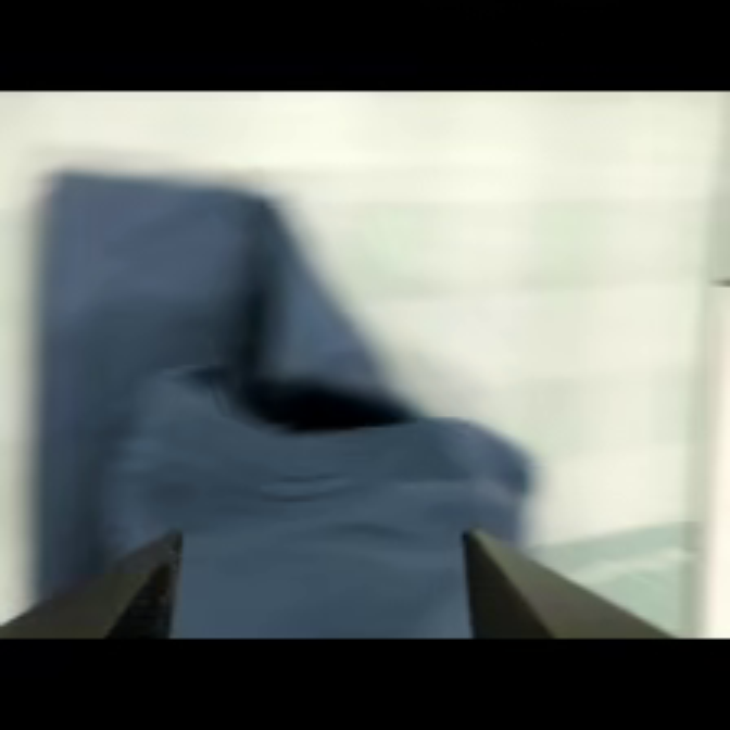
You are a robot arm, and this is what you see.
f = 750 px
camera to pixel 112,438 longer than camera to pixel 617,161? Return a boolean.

False

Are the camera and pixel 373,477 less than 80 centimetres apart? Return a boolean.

True

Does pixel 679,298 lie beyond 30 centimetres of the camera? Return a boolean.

True

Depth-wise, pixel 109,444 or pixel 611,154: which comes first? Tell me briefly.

The nearer one is pixel 109,444.

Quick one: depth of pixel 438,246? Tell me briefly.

Around 35.9 centimetres.

